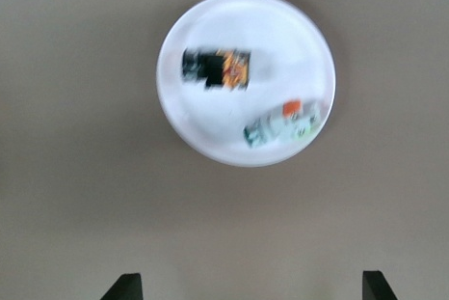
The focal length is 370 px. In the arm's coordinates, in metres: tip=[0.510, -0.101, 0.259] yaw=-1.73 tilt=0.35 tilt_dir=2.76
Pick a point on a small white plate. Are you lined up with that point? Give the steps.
Small white plate: pixel (290, 64)
Going straight down, the gripper lands at: (283, 88)
Gap right in the image: about 0.008 m
Gap up in the image: about 0.027 m
Image right, in the arm's axes = (cos(yaw), sin(yaw)) = (cos(-1.73), sin(-1.73)) = (-0.159, -0.987)
Image up, in the arm's axes = (-sin(yaw), cos(yaw)) = (0.987, -0.159)
Move = gap right * image right + gap up * image up = 0.008 * (-0.159, -0.987) + 0.027 * (0.987, -0.159) = (0.025, -0.012) m
Target = tip + move = (0.510, -0.101) + (0.025, -0.012) = (0.535, -0.113) m
Distance to move = sqrt(0.025^2 + (-0.012)^2) = 0.028 m
Lined up (within 0.02 m)? 0.028 >= 0.02, so no
